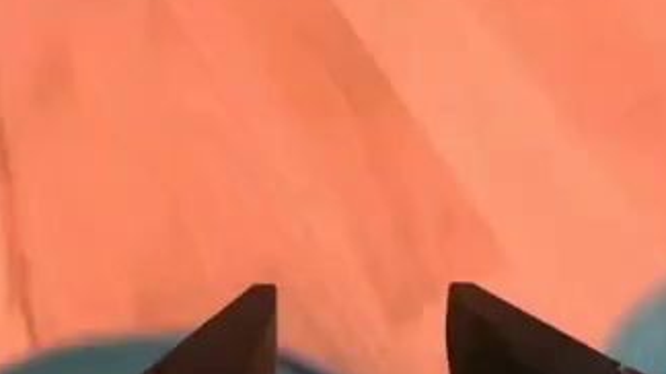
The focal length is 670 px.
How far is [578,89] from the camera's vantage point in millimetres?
259

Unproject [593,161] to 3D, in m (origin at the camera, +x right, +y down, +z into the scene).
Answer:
(0.092, -0.009, 0.243)

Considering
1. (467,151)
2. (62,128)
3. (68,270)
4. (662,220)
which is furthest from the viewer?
(62,128)

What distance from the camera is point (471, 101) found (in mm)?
270

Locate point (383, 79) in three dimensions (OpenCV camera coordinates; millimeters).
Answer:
(21, -46, 290)

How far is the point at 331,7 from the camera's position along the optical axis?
1.052 feet

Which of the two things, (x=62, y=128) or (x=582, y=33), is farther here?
(x=62, y=128)

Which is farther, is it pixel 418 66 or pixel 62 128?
pixel 62 128

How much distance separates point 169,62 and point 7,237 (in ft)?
0.38

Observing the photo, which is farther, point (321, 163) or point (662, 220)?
point (321, 163)

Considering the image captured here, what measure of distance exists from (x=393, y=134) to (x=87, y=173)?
14.9 cm

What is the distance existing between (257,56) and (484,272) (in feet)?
0.51

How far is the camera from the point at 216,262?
0.27m

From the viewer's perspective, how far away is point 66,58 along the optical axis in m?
0.36

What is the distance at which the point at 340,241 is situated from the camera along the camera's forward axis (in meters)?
0.26

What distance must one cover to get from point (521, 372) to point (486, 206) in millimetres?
171

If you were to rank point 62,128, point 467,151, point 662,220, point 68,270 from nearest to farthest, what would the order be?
1. point 662,220
2. point 467,151
3. point 68,270
4. point 62,128

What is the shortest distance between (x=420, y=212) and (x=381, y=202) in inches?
0.64

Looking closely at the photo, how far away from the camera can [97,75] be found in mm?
348

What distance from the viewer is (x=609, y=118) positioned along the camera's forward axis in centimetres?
24.9

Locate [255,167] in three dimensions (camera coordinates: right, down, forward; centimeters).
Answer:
(-3.3, -0.8, 28.5)

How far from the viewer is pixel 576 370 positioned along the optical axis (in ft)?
0.24

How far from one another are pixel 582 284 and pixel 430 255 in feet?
0.17
